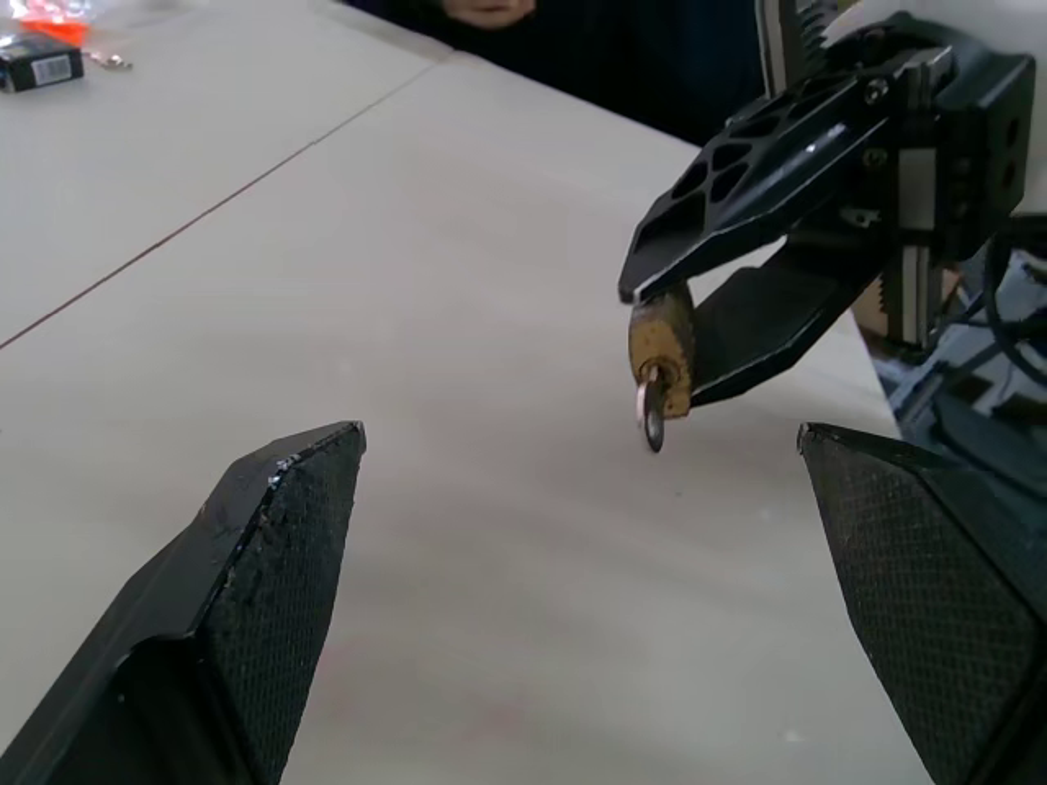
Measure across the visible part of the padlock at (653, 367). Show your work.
Real span ≈ 1.1 cm
Edges: (630, 367), (692, 367)
Span in pixels = 692 − 630 = 62 px
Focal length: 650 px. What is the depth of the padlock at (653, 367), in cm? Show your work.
Distance = focal length × real span / span in pixels = 650 × 1.1 / 62 = 11.5 cm
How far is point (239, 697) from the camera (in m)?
0.061
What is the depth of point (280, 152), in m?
0.351
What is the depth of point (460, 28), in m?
0.638
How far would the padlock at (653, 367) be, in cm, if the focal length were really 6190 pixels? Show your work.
Distance = focal length × real span / span in pixels = 6190 × 1.1 / 62 = 109.8 cm
